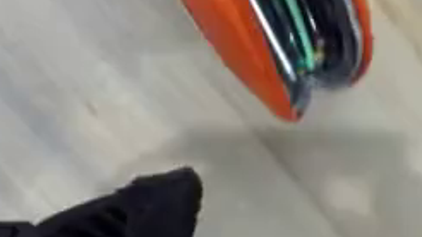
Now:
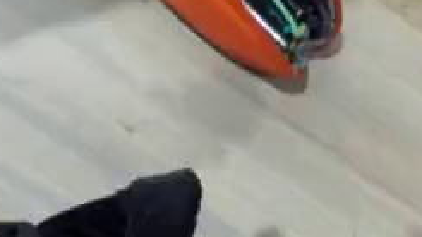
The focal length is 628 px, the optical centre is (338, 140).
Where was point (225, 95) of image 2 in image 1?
[213, 103]
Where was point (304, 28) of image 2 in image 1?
[319, 59]
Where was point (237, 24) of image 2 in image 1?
[249, 44]
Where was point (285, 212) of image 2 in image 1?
out of view
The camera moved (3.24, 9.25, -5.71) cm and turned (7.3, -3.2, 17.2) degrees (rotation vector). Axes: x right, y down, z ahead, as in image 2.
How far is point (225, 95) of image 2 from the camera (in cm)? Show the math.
In image 1: (213, 103)
Lens distortion: small
Corrected for the turn = (213, 103) rotated by (-7.3, 3.2, -17.2) degrees = (255, 215)
Disparity in y = 215 − 95 = 120 px
Pixels from centre = 215 − 140 = 75 px
Depth = (focal length × move down − pixels from centre × move ahead) ÷ disparity = (628 × 9.25 − 75 × (-5.71)) ÷ 120 = (5809 − (-428.25)) ÷ 120 = 6237.25 ÷ 120 = 52.0 cm
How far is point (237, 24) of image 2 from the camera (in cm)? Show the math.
In image 1: (249, 44)
Lens distortion: small
Corrected for the turn = (249, 44) rotated by (-7.3, 3.2, -17.2) degrees = (273, 149)
Disparity in y = 149 − 24 = 125 px
Pixels from centre = 149 − 140 = 9 px
Depth = (focal length × move down − pixels from centre × move ahead) ÷ disparity = (628 × 9.25 − 9 × (-5.71)) ÷ 125 = (5809 − (-51.39)) ÷ 125 = 5860.39 ÷ 125 = 46.9 cm
